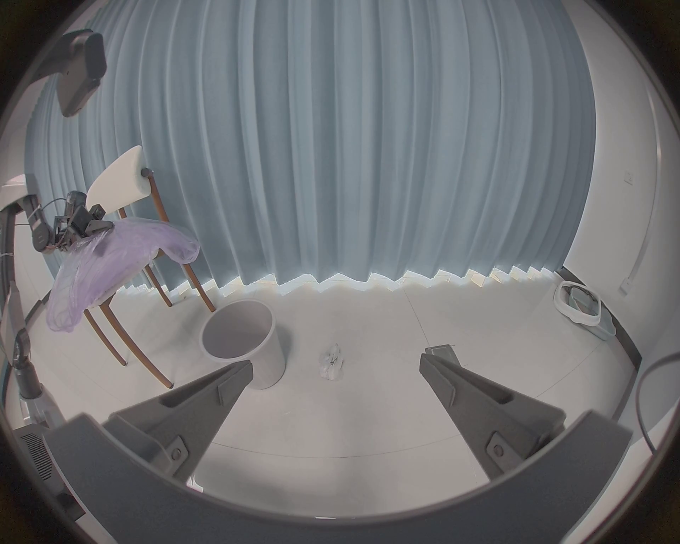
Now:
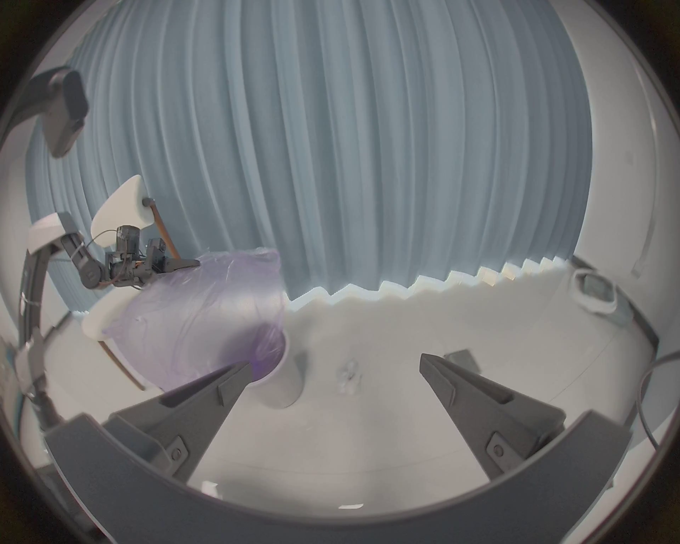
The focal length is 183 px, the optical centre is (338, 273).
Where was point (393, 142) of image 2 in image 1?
[395, 137]
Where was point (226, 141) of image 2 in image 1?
[230, 120]
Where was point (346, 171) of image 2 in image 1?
[346, 160]
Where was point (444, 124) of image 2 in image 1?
[447, 124]
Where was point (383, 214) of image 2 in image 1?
[378, 206]
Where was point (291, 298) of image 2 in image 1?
[280, 282]
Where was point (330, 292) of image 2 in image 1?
[319, 280]
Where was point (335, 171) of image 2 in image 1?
[335, 160]
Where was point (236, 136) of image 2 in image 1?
[241, 116]
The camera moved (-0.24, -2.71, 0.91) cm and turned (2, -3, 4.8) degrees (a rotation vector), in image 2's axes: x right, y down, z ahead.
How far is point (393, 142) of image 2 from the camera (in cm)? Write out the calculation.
In image 1: (395, 137)
Lens distortion: too large to triangulate
Depth by eye ≈ 57.9 cm
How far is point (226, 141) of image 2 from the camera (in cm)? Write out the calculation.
In image 1: (230, 120)
Lens distortion: too large to triangulate
Depth by eye ≈ 57.1 cm
